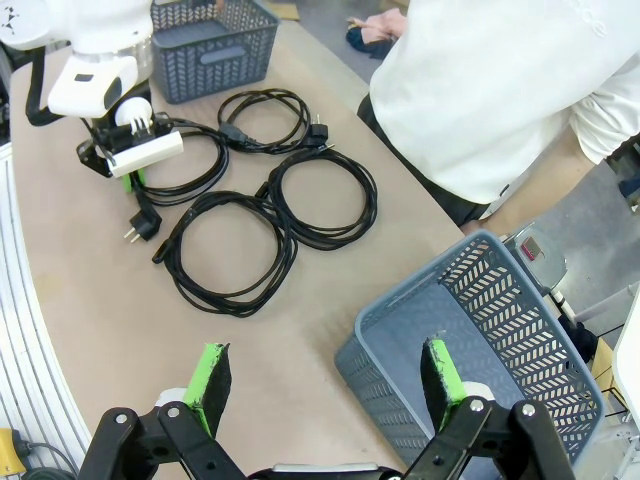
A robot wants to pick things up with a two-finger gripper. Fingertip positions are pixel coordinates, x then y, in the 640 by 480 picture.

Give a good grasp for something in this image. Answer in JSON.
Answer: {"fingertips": [[140, 259], [192, 242]]}

